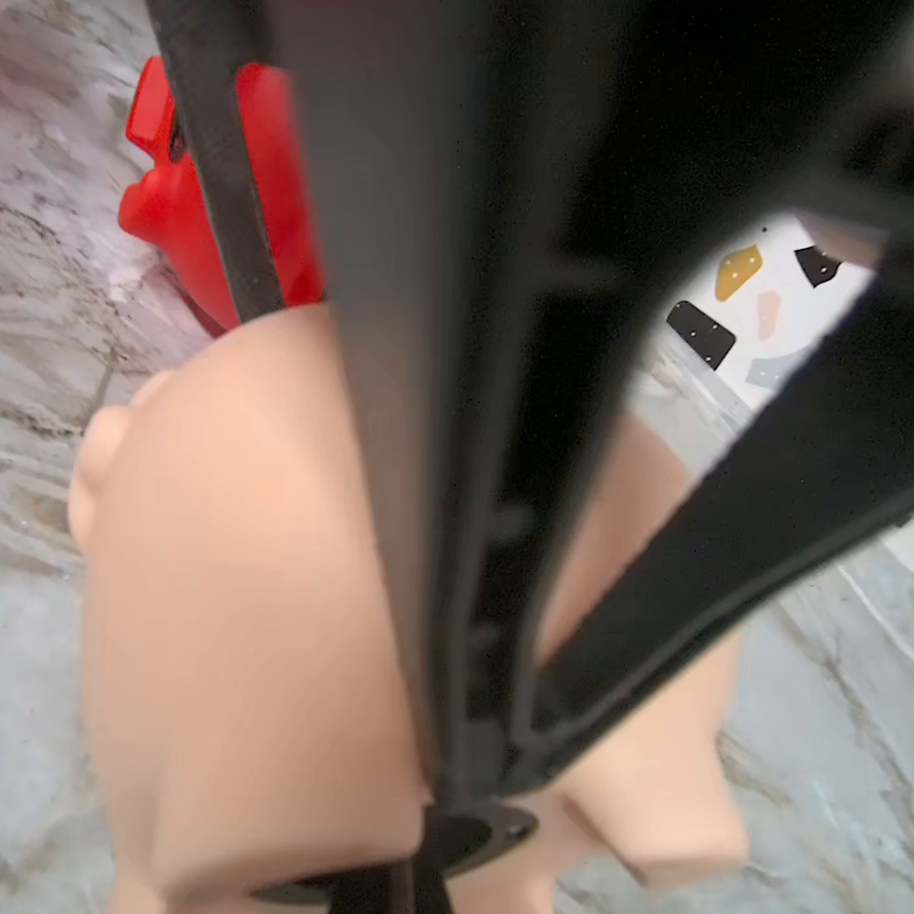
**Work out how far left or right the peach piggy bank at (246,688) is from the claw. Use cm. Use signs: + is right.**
-1.6

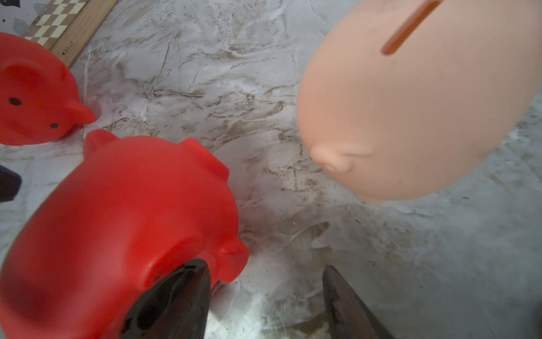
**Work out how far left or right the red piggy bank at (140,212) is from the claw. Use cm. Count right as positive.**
-5.4

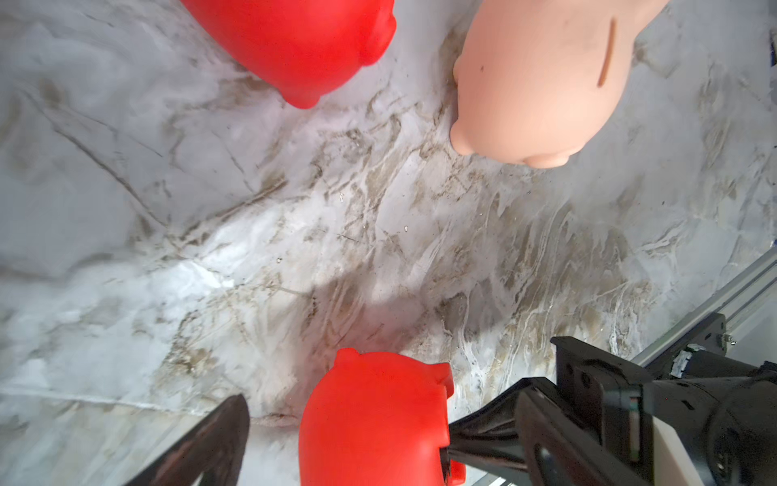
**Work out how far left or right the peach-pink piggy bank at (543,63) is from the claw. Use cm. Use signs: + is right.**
8.8

